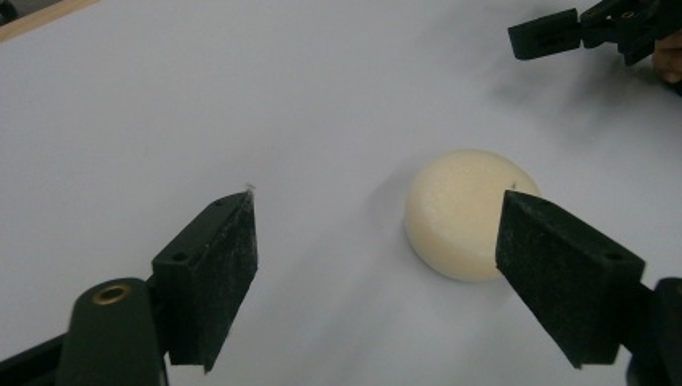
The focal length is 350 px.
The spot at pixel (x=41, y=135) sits 9.3 inches from the camera.
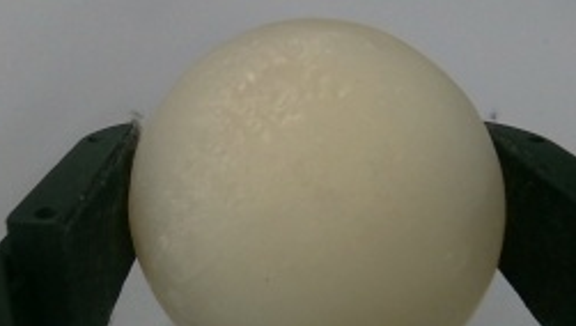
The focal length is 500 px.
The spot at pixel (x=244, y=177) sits 3.0 inches from the camera.
